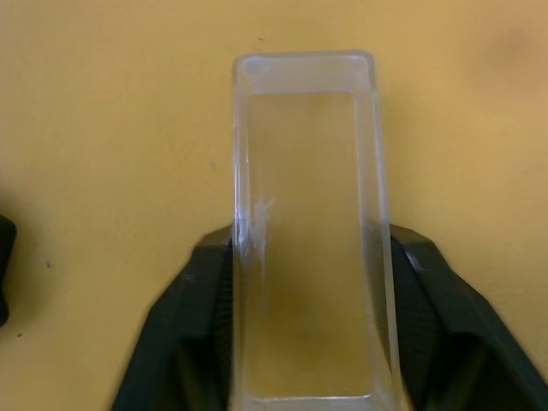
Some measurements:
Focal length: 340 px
(1) Guess how far pixel column 241, row 142 is from the lens. Measure in cm. Number only.
Solution: 9.6
(2) What distance is pixel column 442, row 303 from the camera at (cm)? Number only.
Solution: 6.2
(3) Give me the range from the camera to pixel column 449, row 203. Measure in cm. Number only.
Solution: 10.0
(4) Pixel column 444, row 176 and pixel column 449, row 203: distance (cm)? Number only.
Solution: 0.8
(5) How far back from the lens is pixel column 241, row 63 (cm)? Number only.
Solution: 9.7
(6) What's the range from the camera to pixel column 517, row 304 (cm)? Number only.
Solution: 9.5
(7) How far off is pixel column 161, row 161 from whoever took this picture (cm)? Number only.
Solution: 10.6
(8) From the camera, how far is pixel column 444, row 176 (cm)? Number only.
Solution: 10.1
